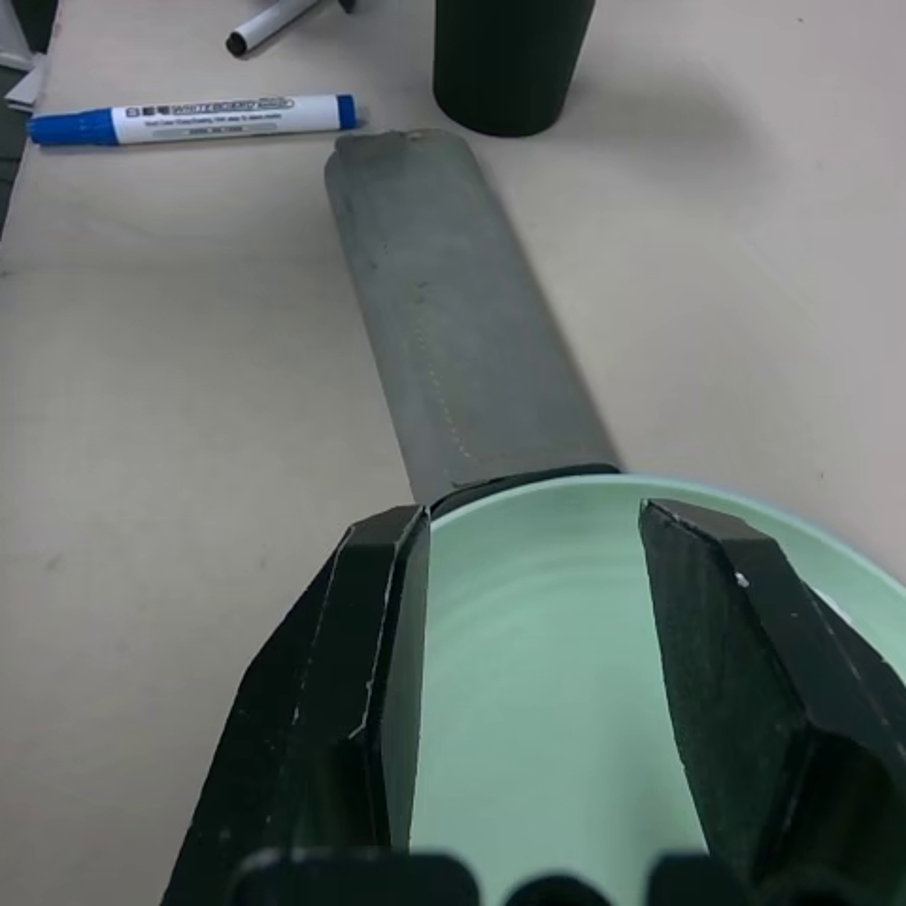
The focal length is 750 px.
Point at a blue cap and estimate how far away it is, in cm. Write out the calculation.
Location: (74, 129)
Opposite edges: (27, 126), (112, 126)
Size in the image = 112 - 27 = 85 px
Physical size ≈ 2.9 cm
Distance = focal length · physical size / size in the image = 750 · 2.9 / 85 = 25.6 cm
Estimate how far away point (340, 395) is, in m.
0.216
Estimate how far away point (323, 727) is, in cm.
6.1
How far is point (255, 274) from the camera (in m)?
0.236
